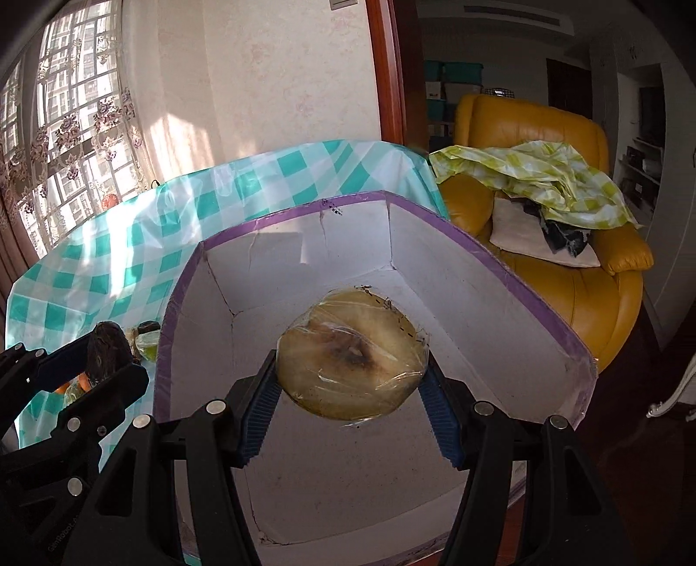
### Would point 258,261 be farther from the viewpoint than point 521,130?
No.

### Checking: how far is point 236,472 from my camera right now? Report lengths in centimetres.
Around 17.9 cm.

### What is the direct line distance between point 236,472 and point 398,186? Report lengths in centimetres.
My estimate is 37.2 cm.

